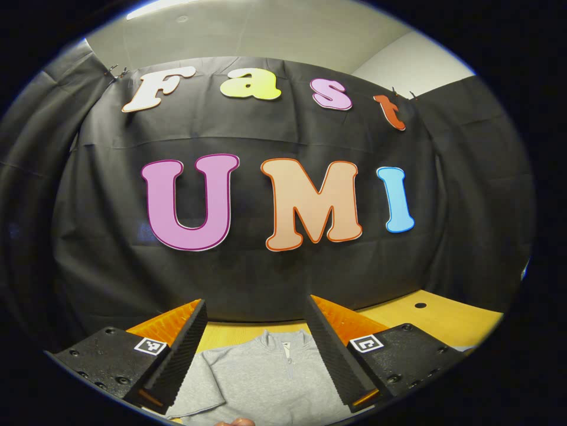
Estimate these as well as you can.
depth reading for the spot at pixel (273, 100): 58.0 centimeters
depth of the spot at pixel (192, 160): 50.5 centimeters
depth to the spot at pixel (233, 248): 51.9 centimeters
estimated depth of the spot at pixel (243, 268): 52.9 centimeters
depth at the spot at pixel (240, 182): 52.8 centimeters
